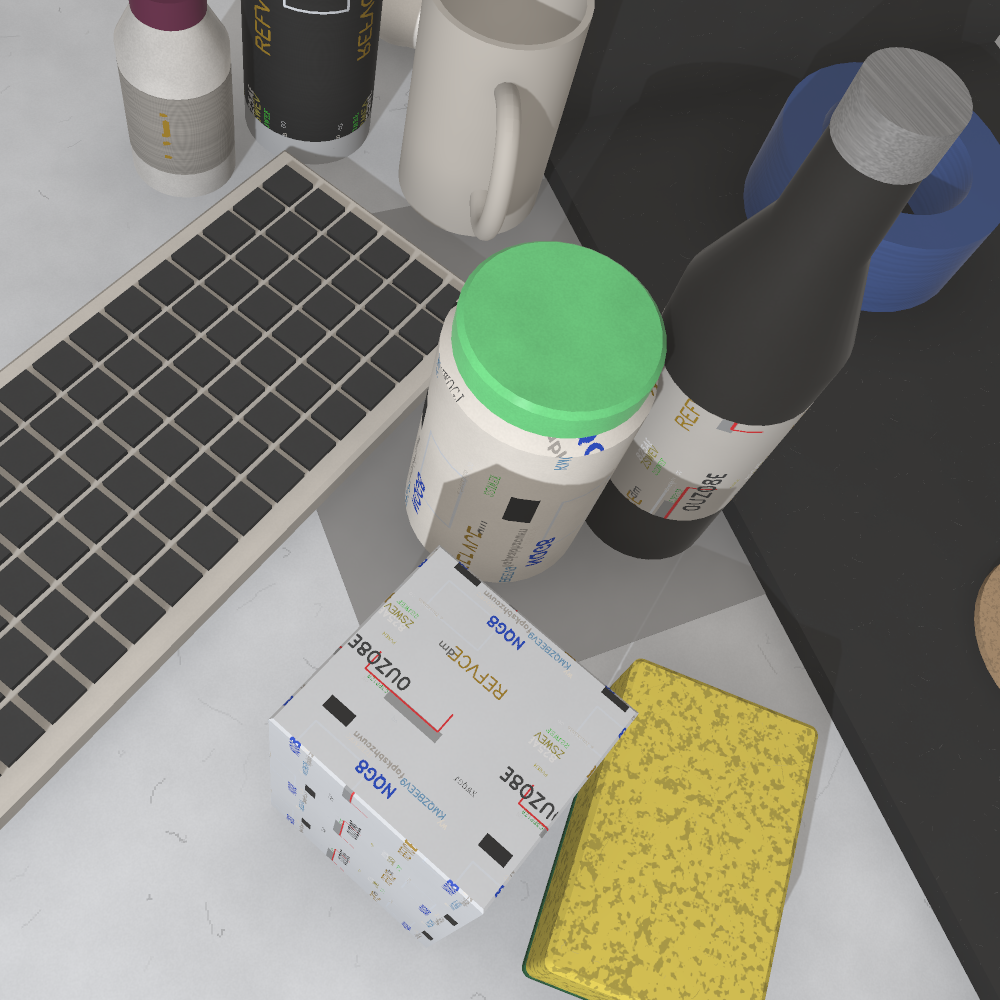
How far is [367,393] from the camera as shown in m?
0.453

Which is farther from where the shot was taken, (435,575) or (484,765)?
(435,575)

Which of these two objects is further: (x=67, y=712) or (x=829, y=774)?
(x=829, y=774)

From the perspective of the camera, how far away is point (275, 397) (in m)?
0.444

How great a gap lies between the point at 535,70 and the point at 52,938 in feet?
1.193

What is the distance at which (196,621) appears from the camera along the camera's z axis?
1.325 feet

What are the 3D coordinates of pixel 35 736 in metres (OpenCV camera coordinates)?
(-0.158, 0.081, 0.370)

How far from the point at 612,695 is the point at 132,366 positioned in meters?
0.249

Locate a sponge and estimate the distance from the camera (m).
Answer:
(676, 849), 0.370 m

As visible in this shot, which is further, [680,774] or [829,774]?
[829,774]

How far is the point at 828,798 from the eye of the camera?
430 millimetres

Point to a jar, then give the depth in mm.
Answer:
(531, 405), 327 mm

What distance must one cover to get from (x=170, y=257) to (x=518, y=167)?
15.7 centimetres

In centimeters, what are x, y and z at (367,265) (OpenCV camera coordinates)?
(-5.9, -10.5, 48.5)

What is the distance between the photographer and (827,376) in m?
0.344

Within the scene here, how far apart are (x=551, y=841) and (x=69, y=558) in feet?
0.677

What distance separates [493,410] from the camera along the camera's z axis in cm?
33.6

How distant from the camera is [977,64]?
628mm

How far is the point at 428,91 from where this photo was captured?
46.0 centimetres
